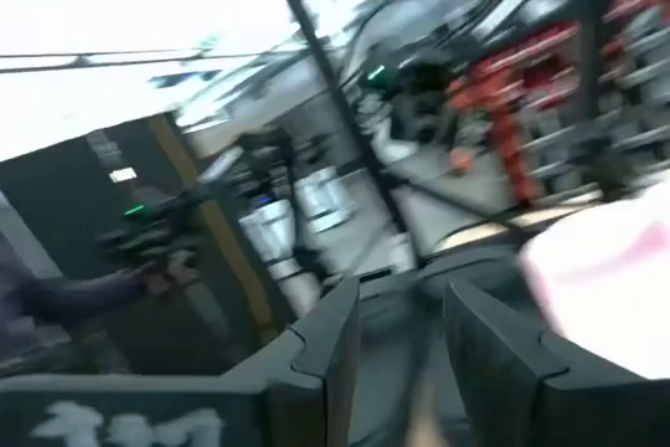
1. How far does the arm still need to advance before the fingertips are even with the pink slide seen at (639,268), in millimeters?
132 mm
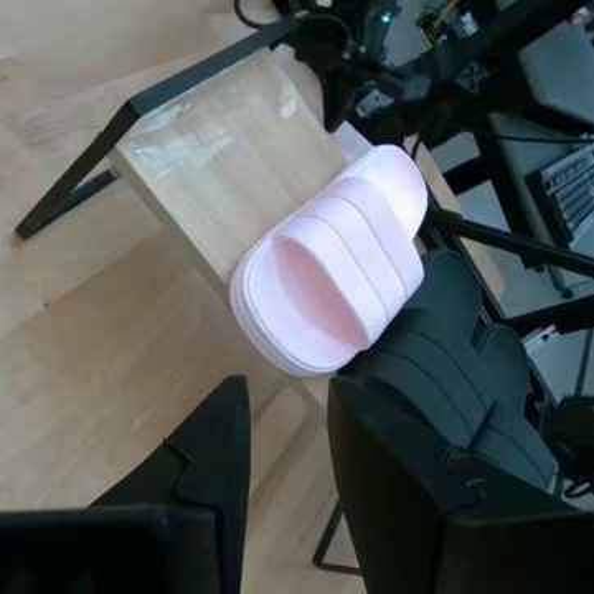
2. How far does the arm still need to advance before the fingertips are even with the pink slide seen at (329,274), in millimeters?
209 mm
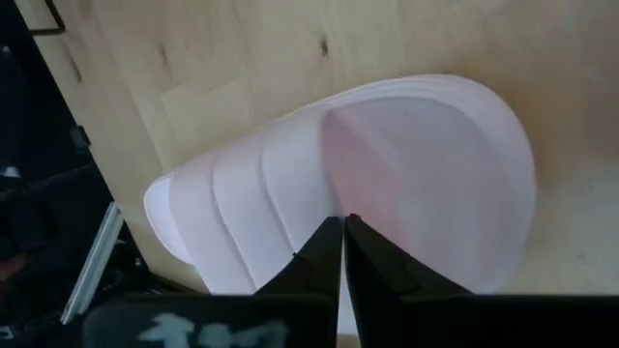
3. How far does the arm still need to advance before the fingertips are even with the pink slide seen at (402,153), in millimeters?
18 mm
